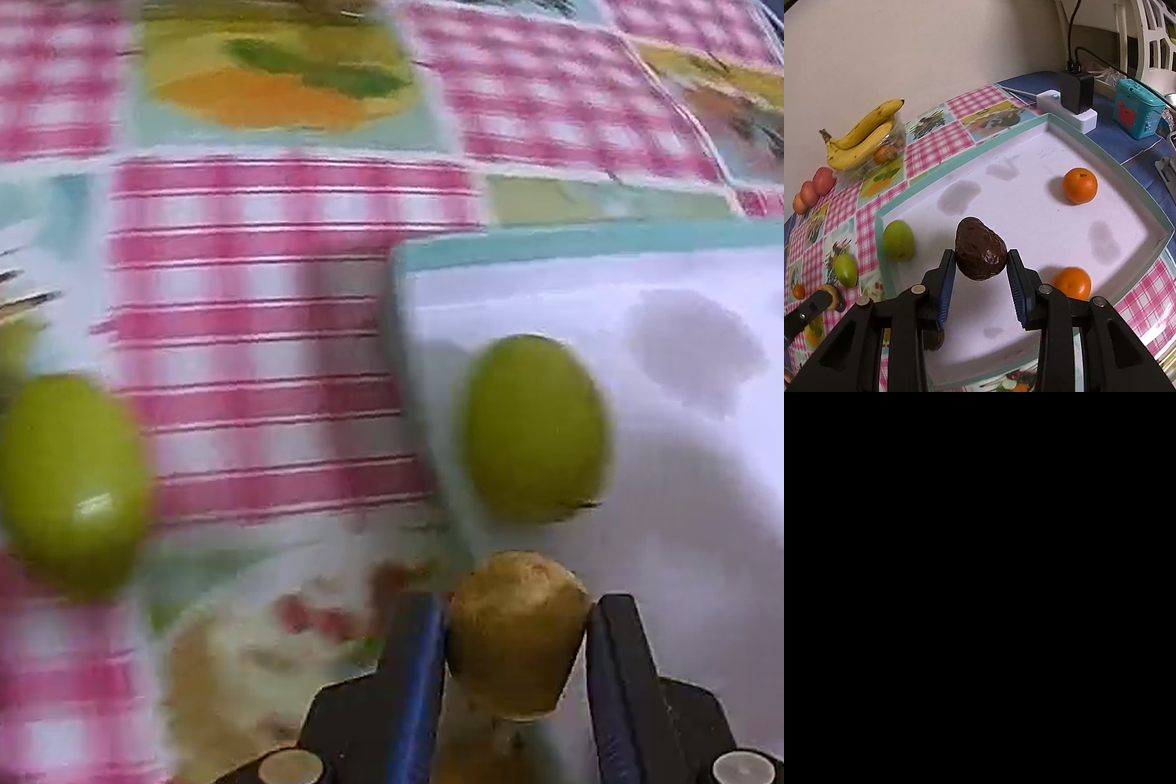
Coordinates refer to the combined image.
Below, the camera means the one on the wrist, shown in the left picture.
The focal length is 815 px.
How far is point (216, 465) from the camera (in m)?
0.20
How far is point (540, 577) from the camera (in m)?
0.12
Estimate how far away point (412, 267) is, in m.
0.23
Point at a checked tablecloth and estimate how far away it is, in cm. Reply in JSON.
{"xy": [279, 224], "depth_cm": 24.2}
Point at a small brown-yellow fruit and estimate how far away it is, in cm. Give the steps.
Location: (516, 629)
Endpoints: (484, 710), (540, 555)
Apparent span = sqrt((540 - 484)**2 + (710 - 555)**2) = 165 px
True span ~ 2.6 cm
Depth = focal length * true span / apparent span = 815 * 2.6 / 165 = 12.8 cm
